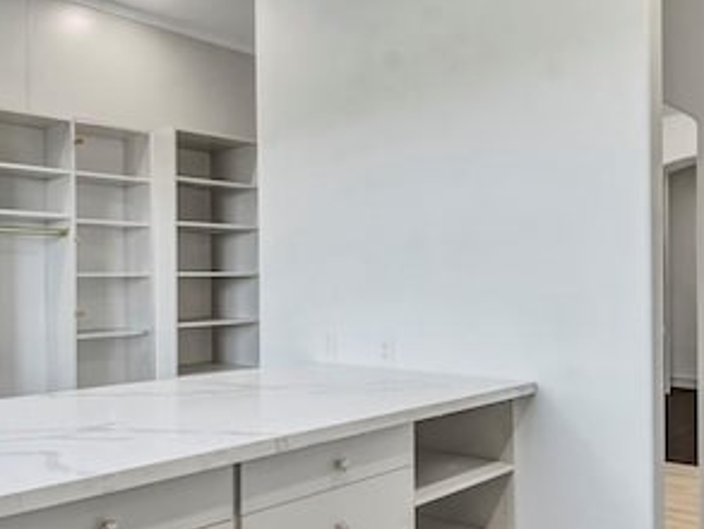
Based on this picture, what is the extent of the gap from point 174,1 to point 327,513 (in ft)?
10.2

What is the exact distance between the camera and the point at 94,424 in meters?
1.82

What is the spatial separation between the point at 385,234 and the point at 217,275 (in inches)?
72.1

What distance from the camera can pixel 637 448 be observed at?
218 cm

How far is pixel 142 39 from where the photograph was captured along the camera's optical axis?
4.24 meters

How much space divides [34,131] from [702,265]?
3.25 metres

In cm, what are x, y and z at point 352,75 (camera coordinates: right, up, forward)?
(0, 75, 300)

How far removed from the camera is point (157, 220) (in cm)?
412

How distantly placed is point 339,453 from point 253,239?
2.97m

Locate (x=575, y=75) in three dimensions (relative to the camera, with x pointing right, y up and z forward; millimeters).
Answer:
(687, 580, 2334)

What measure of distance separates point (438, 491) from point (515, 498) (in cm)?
41

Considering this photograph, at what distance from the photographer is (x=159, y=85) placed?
4.33 m

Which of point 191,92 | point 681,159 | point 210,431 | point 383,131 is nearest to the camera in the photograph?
point 210,431

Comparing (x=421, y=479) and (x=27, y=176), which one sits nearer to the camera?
(x=421, y=479)

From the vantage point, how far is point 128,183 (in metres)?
4.19

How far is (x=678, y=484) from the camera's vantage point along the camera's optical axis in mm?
4761

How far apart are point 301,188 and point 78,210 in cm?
158

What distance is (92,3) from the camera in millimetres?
3967

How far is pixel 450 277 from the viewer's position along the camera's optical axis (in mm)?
2635

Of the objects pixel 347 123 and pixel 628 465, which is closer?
pixel 628 465

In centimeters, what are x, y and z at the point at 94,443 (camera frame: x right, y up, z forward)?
(-55, -38, 160)

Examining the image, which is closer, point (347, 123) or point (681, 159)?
point (347, 123)

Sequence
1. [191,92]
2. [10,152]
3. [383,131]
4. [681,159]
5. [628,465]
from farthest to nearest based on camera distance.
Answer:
[681,159] → [191,92] → [10,152] → [383,131] → [628,465]
